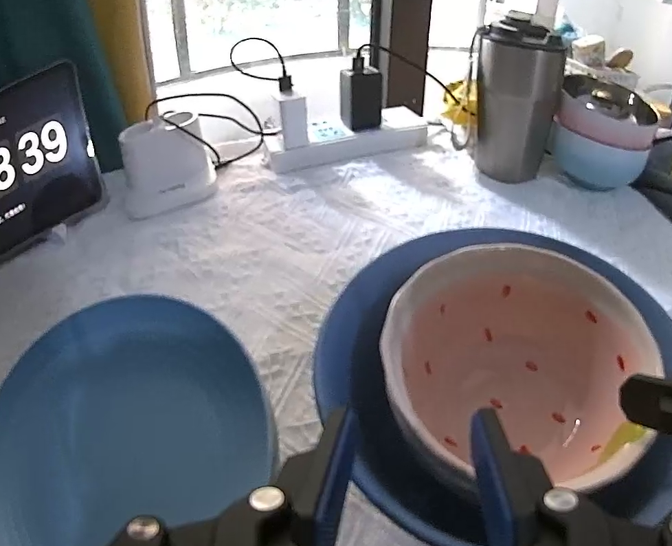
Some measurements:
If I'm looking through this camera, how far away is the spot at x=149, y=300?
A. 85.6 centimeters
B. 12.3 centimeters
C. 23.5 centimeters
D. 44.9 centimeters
C.
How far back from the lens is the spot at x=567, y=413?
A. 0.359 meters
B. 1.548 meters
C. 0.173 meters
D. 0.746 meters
C.
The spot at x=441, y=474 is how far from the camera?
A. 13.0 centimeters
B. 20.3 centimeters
A.
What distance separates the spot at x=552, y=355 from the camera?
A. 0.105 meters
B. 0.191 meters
B.
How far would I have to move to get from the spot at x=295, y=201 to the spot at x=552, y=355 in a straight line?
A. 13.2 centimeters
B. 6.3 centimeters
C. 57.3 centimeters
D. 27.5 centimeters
D.
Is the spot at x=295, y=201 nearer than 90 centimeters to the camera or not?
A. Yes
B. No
A.
